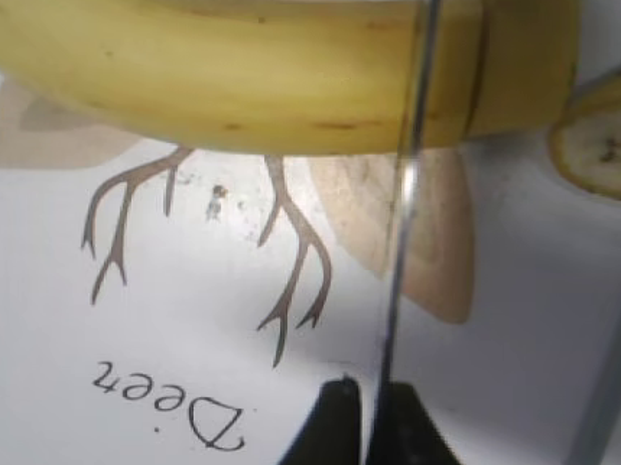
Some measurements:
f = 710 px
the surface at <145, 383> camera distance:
192 millimeters
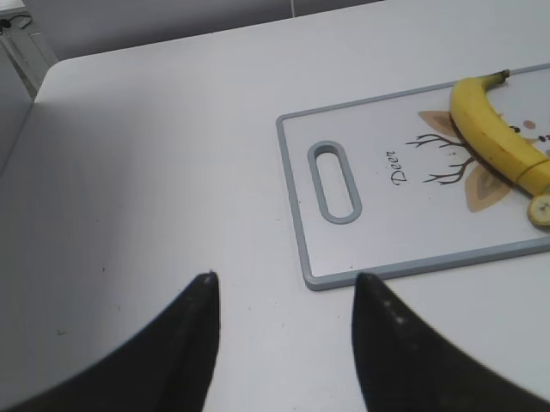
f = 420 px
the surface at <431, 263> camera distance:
343 millimeters
